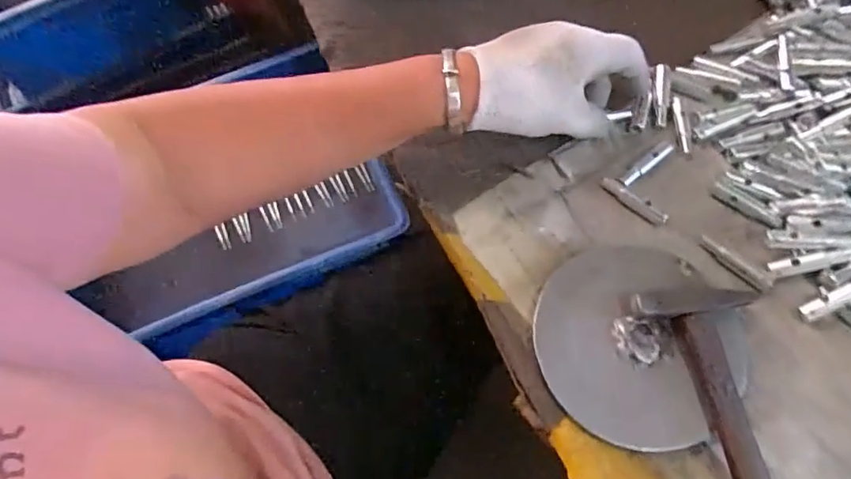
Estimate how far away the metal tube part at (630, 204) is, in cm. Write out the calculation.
Opposite edges: (602, 180), (665, 224)
Physical size: about 5.5 cm
Apparent size = sqrt((665 - 602)^2 + (224 - 180)^2) = 77 px
Focal length: about 570 px
Depth = focal length * physical size / apparent size = 570 * 5.5 / 77 = 40.7 cm
